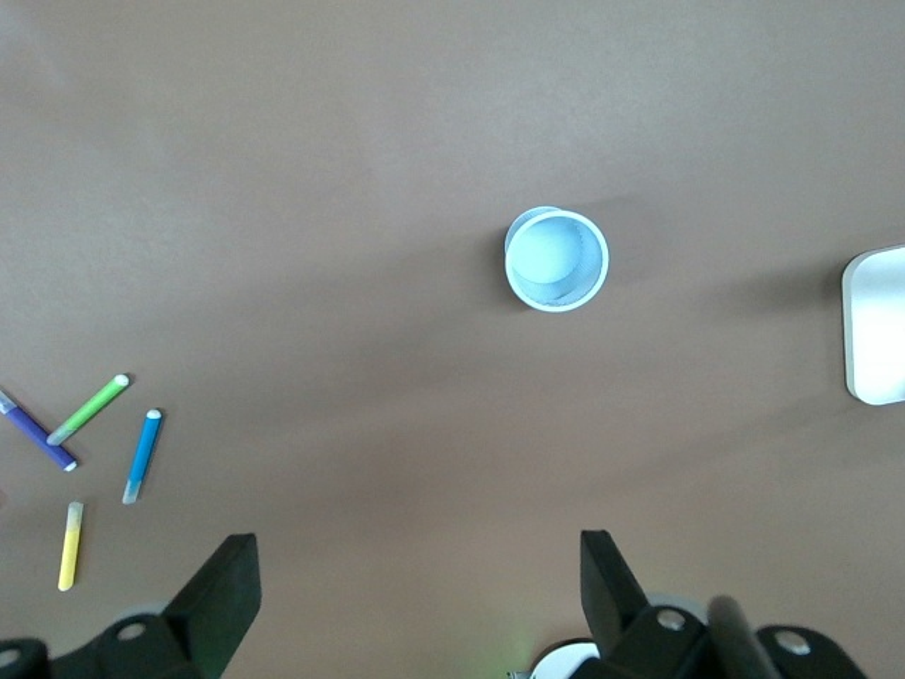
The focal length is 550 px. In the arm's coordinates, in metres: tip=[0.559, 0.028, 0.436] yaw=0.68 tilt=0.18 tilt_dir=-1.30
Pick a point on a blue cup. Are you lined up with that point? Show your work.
Blue cup: pixel (556, 259)
Spot straight below the gripper: (470, 285)
Gap right in the picture ≈ 0.090 m
Gap up in the picture ≈ 0.029 m
Picture right, in the arm's axes = (cos(yaw), sin(yaw)) = (cos(0.68), sin(0.68)) = (0.778, 0.629)
Picture up, in the arm's axes = (-sin(yaw), cos(yaw)) = (-0.629, 0.778)
Move = gap right · picture right + gap up · picture up = 0.090 · (0.778, 0.629) + 0.029 · (-0.629, 0.778) = (0.052, 0.079) m
New position = tip + move = (0.559, 0.028) + (0.052, 0.079) = (0.611, 0.107) m
Distance to move = √(0.052² + 0.079²) = 0.095 m
Lined up (within 0.02 m)? 0.095 ≥ 0.02, so no
